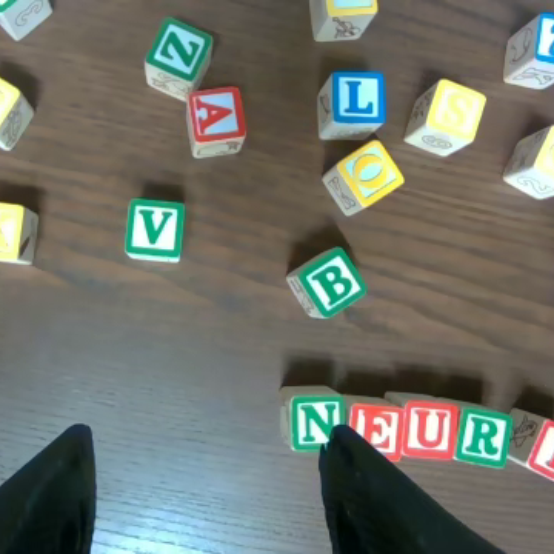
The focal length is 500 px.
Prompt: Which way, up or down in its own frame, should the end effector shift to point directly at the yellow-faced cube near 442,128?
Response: In the end effector's frame, pointing straight at the yellow-faced cube near 442,128 requires the gripper to move up.

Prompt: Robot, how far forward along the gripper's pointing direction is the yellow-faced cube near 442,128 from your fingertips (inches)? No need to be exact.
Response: For the fingertips to be even with the yellow-faced cube near 442,128, the arm must advance 9 inches.

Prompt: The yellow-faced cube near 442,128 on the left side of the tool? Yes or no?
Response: No

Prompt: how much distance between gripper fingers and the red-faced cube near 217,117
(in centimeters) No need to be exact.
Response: Distance from the claw tips to the red-faced cube near 217,117 is estimated at 22 centimeters.

